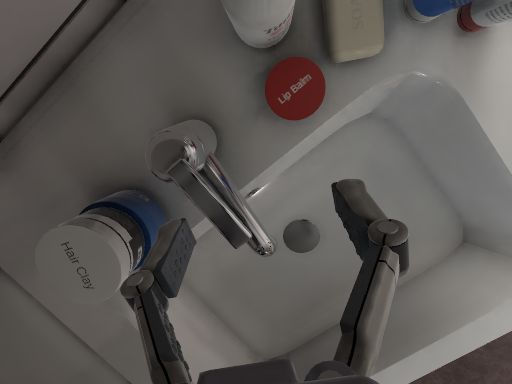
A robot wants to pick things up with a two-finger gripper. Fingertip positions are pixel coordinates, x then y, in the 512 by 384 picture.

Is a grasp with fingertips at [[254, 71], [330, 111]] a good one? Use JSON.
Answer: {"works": false, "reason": "blocked"}

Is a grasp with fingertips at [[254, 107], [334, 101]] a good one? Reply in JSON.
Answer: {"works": true}

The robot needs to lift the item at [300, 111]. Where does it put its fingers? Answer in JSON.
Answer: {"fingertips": [[264, 119], [322, 61]]}

